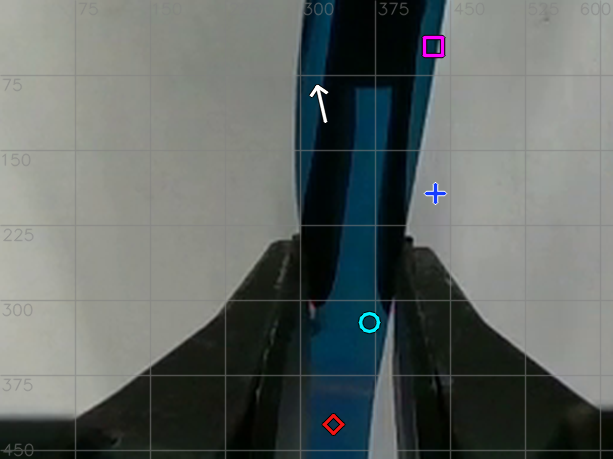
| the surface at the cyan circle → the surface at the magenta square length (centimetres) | 4.9 |
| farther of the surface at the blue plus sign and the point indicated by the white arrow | surface at the blue plus sign |
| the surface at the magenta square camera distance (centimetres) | 11.6 |
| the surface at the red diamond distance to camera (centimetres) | 15.7 |
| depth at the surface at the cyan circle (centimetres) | 14.8 |
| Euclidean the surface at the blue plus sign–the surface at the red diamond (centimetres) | 4.9 |
